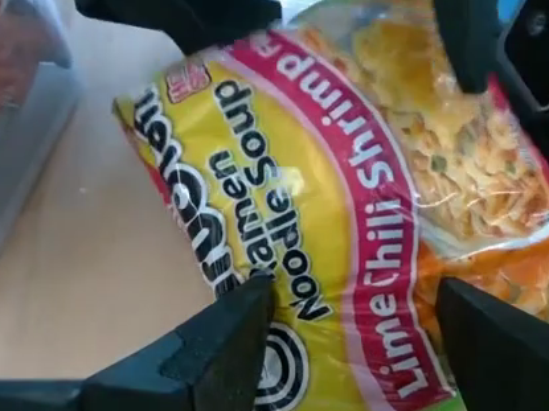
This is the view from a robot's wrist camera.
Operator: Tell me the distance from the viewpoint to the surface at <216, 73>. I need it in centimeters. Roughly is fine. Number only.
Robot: 11
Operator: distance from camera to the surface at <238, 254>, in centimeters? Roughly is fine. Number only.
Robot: 10
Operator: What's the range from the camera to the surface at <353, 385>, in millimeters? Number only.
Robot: 102
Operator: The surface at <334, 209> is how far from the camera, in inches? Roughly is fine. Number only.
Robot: 4
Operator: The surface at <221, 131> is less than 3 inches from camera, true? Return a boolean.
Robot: False
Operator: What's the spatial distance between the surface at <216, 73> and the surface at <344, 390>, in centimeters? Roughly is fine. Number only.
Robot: 9
